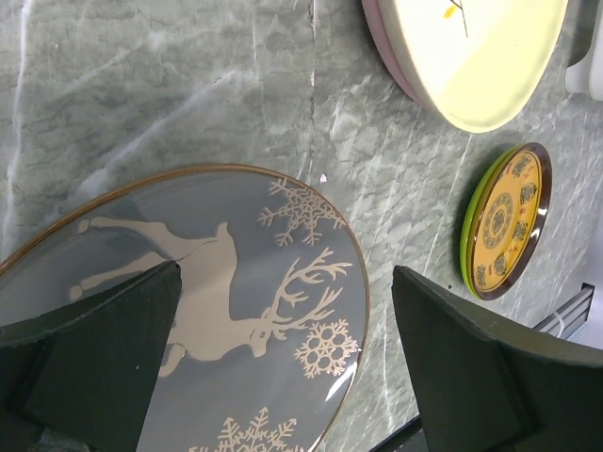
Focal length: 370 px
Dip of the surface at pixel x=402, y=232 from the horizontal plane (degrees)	0 deg
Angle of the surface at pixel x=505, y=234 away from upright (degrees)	89 deg
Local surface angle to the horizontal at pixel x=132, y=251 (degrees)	16 deg
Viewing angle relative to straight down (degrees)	40 deg
